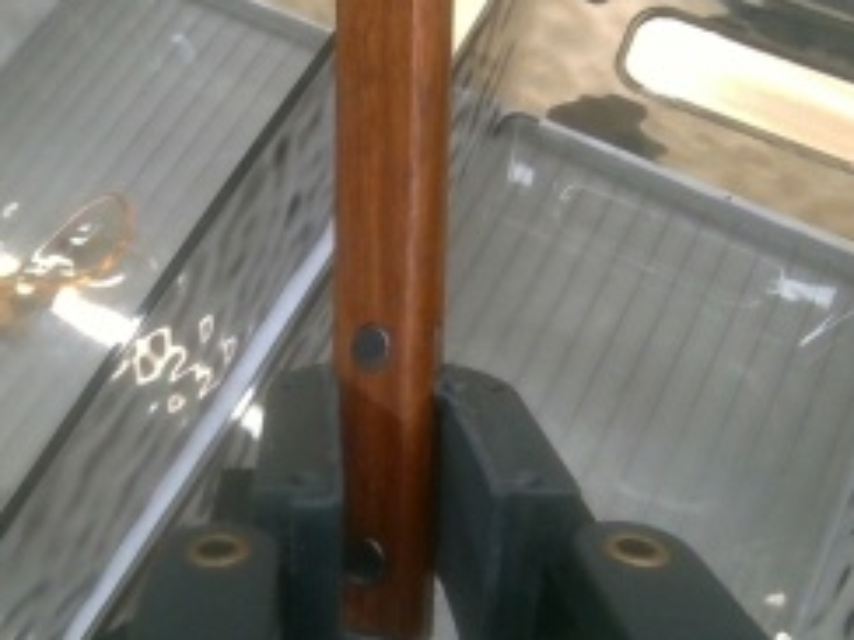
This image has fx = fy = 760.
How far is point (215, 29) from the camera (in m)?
0.30
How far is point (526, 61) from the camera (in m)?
0.26
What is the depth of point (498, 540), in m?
0.07
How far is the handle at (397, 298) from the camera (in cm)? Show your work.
Physical size ≈ 1.2 cm
Edges: (337, 297), (442, 299)
Size in the image = √((442 − 337)² + (299 − 297)²) = 105 px
Distance from the camera = focal length × physical size ÷ size in the image = 760 × 1.2 ÷ 105 = 8.7 cm
